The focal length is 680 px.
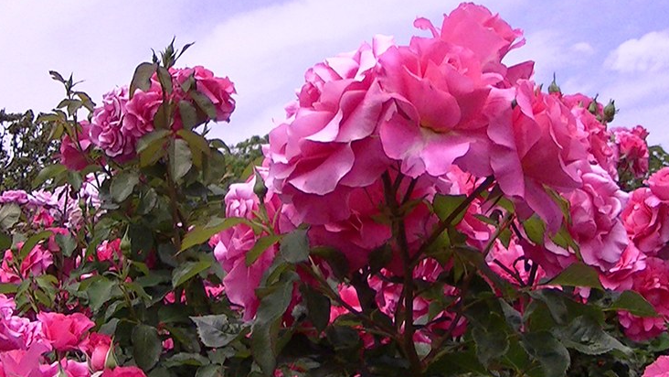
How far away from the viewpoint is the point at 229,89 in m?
2.09

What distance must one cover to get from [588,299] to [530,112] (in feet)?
2.85

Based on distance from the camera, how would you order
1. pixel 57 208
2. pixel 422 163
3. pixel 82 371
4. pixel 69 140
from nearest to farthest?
pixel 422 163 < pixel 82 371 < pixel 69 140 < pixel 57 208

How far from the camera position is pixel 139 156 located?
6.36 ft

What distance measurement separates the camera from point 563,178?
74cm

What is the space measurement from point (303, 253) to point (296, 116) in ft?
0.49

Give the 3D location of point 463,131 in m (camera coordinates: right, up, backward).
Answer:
(0.14, 0.06, -0.72)

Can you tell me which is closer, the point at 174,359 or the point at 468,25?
the point at 468,25

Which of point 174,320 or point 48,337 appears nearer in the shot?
point 48,337

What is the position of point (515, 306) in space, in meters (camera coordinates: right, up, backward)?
(0.35, -0.23, -1.33)

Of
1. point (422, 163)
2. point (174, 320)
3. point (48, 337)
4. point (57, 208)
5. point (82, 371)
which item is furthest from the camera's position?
point (57, 208)

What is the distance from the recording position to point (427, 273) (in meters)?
0.97

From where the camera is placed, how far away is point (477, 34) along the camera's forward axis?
0.77 metres

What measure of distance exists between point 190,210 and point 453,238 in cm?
137

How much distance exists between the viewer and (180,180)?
6.44 ft

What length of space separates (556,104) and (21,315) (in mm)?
2004

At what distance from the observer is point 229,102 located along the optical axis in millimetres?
2103

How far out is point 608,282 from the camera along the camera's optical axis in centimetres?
169

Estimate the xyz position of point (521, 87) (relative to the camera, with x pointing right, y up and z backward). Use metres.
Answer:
(0.20, 0.11, -0.72)

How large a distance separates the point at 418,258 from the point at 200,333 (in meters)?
0.32

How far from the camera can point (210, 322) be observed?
97 cm

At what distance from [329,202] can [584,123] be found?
1191 mm

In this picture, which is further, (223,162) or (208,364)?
(223,162)
